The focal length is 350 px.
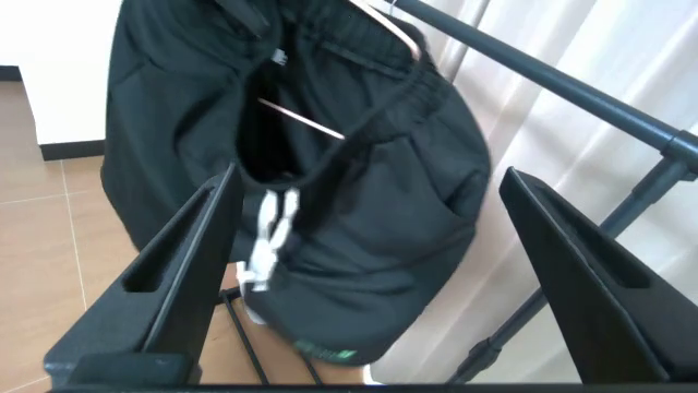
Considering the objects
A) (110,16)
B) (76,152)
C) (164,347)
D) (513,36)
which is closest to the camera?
(164,347)

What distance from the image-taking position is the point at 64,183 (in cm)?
152.7

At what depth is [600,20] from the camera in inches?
22.14

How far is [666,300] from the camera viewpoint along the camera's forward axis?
85 mm

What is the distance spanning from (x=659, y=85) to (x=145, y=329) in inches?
27.83

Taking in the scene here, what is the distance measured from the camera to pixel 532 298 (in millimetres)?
450

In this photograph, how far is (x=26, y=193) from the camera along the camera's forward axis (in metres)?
1.433

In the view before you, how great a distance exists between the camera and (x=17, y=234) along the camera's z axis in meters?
1.288

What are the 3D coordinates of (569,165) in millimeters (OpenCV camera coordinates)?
(422, -57, 662)

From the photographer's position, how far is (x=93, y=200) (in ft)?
4.965

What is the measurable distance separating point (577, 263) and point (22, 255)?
1.682 m

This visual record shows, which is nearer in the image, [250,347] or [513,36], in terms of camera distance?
[513,36]

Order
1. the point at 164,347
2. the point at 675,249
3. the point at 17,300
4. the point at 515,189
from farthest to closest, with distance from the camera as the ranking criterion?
the point at 17,300 → the point at 675,249 → the point at 515,189 → the point at 164,347

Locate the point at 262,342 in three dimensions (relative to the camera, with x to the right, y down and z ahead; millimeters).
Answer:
(-309, 534, 1274)

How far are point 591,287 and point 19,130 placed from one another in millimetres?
2317

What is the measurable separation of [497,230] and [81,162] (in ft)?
6.044

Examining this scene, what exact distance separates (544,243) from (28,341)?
1449mm

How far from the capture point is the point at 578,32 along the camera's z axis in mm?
590

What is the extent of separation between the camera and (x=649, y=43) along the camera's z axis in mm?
522

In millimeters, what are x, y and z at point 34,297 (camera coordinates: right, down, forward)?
(-1032, 338, 1142)

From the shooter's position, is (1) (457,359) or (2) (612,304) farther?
(1) (457,359)

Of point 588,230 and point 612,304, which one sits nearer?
point 612,304

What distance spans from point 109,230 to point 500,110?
4.935 ft
